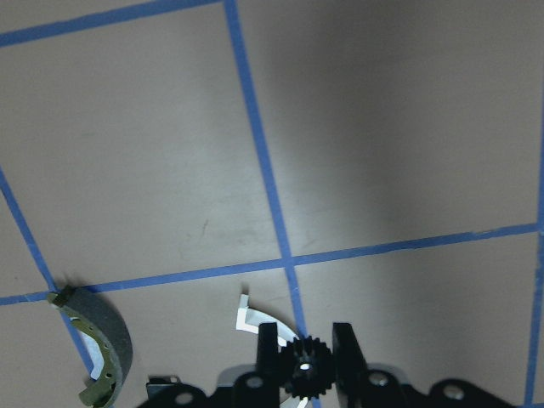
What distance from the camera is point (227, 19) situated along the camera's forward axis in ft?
0.987

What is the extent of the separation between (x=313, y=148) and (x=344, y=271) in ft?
0.423

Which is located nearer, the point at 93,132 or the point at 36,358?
the point at 93,132

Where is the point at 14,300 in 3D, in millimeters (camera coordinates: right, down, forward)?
(-269, 99, 408)

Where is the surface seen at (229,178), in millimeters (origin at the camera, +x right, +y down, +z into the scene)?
(-40, -25, 351)

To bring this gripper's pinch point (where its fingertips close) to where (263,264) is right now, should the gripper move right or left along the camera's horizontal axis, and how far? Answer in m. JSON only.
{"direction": "left", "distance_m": 0.023}

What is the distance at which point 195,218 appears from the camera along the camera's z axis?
368 mm

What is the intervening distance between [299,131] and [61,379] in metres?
0.390

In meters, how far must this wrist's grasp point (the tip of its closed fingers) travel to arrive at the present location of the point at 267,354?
0.033

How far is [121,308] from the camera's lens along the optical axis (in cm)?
41.0

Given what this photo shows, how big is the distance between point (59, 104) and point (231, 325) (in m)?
0.264

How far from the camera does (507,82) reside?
31.5 cm

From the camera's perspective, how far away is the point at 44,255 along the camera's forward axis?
0.386 m

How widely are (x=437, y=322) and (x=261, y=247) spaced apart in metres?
0.201

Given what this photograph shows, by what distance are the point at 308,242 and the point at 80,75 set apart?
0.243 metres

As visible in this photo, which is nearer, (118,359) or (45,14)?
(45,14)

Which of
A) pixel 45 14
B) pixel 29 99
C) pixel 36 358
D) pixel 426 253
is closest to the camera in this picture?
pixel 45 14

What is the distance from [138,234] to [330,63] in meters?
0.232

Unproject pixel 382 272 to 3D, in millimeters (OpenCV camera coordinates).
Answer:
(106, 65, 387)

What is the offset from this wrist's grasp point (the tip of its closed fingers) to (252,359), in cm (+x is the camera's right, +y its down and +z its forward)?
(-3.6, 11.1, 27.3)

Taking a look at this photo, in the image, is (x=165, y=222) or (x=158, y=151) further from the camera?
(x=165, y=222)

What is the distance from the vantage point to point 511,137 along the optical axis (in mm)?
332

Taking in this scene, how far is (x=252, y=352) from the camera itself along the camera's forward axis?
429 mm

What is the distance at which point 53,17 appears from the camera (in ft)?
0.995

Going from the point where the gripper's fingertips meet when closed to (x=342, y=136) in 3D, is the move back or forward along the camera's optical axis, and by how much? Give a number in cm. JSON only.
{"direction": "forward", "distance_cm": 17.4}

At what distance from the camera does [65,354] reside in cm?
43.5

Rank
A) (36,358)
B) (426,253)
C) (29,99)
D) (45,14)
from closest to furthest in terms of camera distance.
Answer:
(45,14), (29,99), (426,253), (36,358)
